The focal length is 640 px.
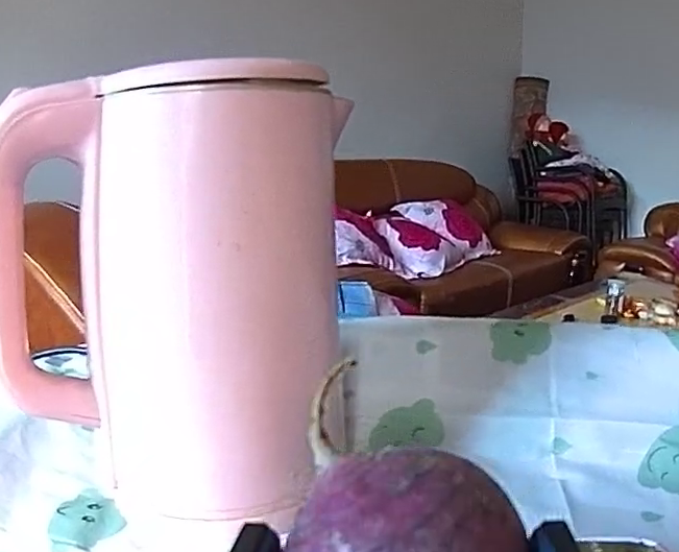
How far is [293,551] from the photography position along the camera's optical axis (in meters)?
0.10

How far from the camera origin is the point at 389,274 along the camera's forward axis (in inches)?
96.65

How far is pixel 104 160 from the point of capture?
0.904 ft

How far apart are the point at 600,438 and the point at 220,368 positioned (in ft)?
0.81

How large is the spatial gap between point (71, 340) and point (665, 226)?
3.60 meters

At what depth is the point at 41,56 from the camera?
2.18m

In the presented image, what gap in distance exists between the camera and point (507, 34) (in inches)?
174.89

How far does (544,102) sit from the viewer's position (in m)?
4.55

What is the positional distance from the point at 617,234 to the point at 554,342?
4102mm

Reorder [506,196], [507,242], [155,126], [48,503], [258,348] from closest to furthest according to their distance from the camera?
[155,126]
[258,348]
[48,503]
[507,242]
[506,196]

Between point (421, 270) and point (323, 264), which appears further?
point (421, 270)

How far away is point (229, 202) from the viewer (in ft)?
0.90

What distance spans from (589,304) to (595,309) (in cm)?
5.6

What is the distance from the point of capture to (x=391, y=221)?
287.7 cm

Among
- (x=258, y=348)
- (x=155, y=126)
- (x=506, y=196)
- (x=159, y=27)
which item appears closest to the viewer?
(x=155, y=126)

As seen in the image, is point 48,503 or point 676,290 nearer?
point 48,503

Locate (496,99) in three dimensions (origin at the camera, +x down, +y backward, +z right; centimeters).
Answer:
(-130.7, -443.2, 110.9)

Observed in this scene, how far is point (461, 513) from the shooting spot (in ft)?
0.32

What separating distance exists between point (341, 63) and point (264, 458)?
10.711ft

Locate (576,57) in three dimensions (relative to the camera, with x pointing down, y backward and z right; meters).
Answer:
(-1.681, -4.347, 1.704)

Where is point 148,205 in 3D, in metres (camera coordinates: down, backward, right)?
(-0.033, -0.273, -0.084)

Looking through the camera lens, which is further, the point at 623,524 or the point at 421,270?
the point at 421,270

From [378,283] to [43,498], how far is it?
2.00 meters
